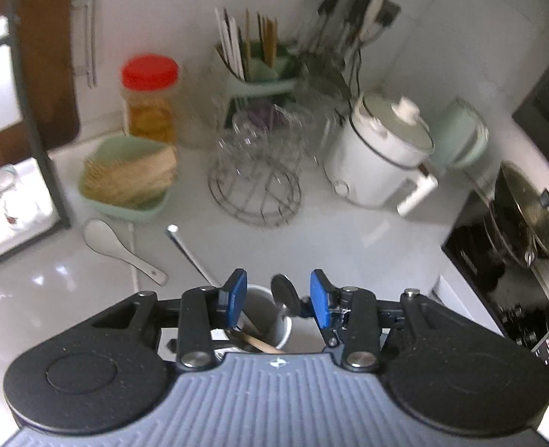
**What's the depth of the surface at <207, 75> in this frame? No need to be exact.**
46 cm or so.

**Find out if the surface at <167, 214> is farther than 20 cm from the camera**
yes

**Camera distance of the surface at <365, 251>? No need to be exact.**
Roughly 52 cm from the viewpoint.

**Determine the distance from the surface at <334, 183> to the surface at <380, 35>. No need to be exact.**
About 59 cm.

